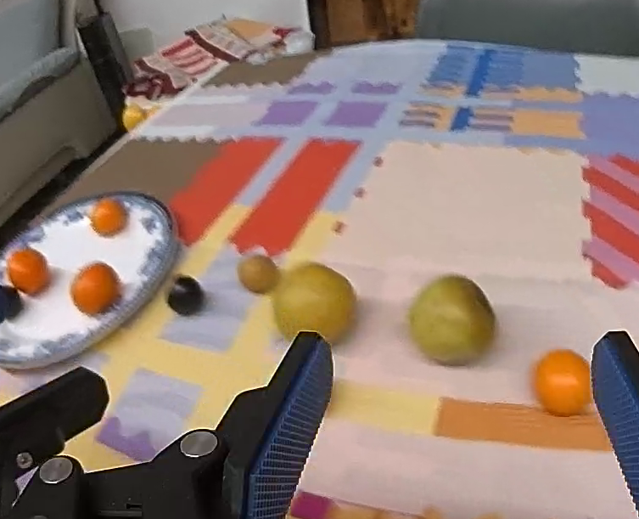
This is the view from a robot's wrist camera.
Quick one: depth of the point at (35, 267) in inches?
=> It's roughly 16 inches from the lens.
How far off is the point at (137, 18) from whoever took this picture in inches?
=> I'd say 77 inches.
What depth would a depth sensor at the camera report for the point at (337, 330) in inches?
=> Roughly 12 inches.
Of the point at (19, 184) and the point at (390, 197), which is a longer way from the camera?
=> My answer is the point at (19, 184).
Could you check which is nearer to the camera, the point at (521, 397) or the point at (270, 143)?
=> That would be the point at (521, 397).
